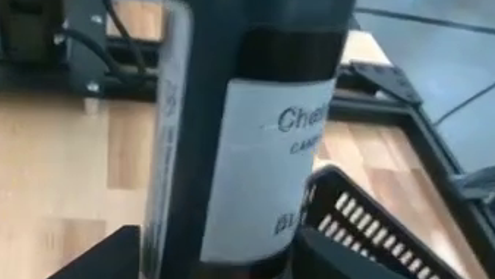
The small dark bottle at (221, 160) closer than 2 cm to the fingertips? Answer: No.
